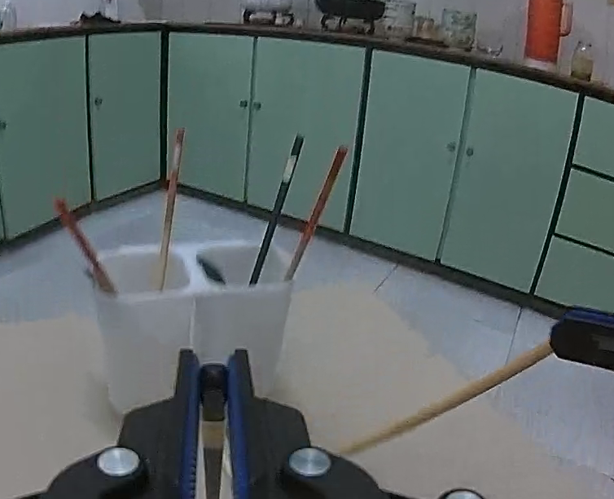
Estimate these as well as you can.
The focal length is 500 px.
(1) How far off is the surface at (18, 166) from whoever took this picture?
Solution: 1.5 metres
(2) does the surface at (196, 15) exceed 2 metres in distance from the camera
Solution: yes
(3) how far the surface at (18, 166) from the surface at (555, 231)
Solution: 1.8 metres
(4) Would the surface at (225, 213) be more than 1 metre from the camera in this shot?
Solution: yes
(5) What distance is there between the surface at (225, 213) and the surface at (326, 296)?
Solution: 1.6 metres
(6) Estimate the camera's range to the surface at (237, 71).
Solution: 1.9 metres
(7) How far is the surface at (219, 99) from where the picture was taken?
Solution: 2.0 metres
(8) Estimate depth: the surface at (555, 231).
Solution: 1.5 metres
